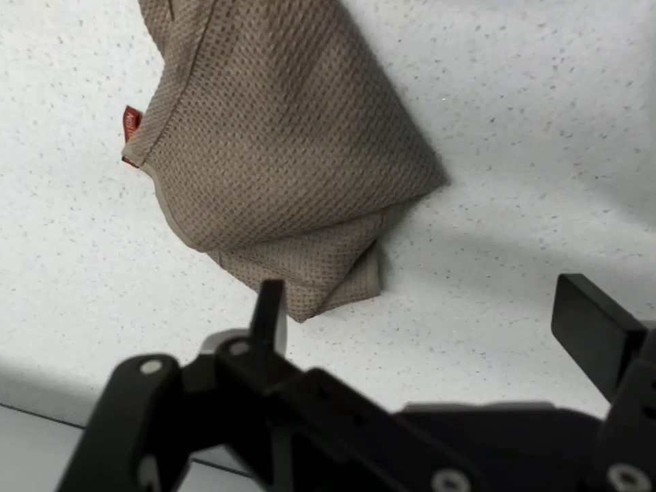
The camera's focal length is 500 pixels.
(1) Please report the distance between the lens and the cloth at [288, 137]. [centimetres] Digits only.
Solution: 29.0
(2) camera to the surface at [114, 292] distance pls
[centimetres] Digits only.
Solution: 42.2
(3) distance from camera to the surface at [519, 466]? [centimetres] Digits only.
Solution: 8.0
